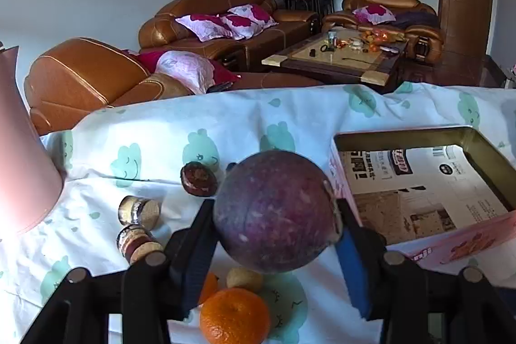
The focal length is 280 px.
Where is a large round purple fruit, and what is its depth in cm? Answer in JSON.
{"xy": [276, 217], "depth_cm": 8.7}
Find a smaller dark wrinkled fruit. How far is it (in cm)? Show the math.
Position in the image: (198, 180)
Opposite edges: (180, 179), (216, 179)
Span in pixels = 216 − 180 = 36 px
True span ≈ 3.8 cm
Depth = focal length × true span ÷ span in pixels = 280 × 3.8 ÷ 36 = 29.6 cm
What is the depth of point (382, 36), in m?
1.959
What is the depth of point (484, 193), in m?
0.248
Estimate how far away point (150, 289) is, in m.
0.063
